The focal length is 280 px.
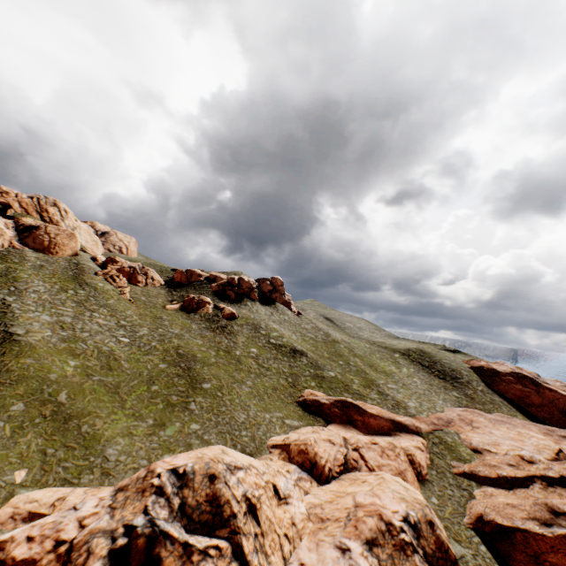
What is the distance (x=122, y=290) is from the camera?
54.2m

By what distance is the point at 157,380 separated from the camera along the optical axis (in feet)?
117

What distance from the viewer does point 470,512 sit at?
29.3m

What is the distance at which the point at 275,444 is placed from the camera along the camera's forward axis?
30453 mm

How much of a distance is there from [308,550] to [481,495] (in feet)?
79.2

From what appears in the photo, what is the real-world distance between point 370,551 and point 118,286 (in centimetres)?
5519

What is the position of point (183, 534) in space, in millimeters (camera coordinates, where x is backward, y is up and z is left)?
(-15945, -14176, 5606)

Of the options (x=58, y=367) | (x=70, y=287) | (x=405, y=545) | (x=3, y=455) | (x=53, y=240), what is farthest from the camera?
(x=53, y=240)

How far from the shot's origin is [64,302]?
42.9 metres

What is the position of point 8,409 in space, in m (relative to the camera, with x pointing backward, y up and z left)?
(-24.88, -11.15, 24.14)

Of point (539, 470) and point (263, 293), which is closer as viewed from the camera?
point (539, 470)

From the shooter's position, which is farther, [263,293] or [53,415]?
[263,293]

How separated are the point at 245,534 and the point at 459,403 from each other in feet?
168

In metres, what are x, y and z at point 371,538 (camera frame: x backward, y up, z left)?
(-19.66, -17.72, -6.17)

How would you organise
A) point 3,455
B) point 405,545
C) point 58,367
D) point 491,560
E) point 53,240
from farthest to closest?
point 53,240 > point 58,367 > point 491,560 > point 3,455 > point 405,545

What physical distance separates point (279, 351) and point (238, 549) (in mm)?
36490

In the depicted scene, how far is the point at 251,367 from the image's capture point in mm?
45875

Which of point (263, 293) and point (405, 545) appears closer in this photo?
point (405, 545)

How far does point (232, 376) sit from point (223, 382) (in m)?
2.76

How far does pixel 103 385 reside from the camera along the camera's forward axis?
3178 centimetres

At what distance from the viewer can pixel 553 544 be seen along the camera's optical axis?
23500 mm

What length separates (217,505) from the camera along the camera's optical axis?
1800 centimetres

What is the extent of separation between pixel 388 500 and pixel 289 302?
5751 centimetres
